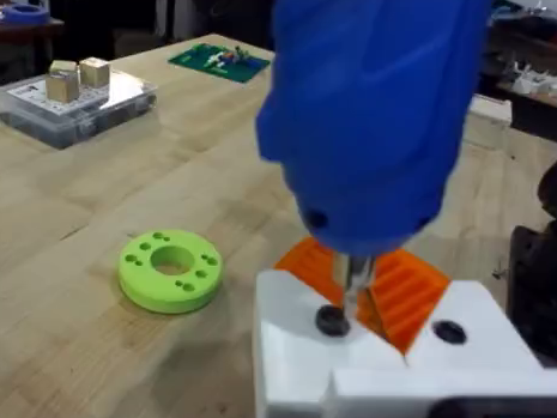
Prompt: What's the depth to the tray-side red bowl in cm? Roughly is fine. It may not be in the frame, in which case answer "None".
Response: None

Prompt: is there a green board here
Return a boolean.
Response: true

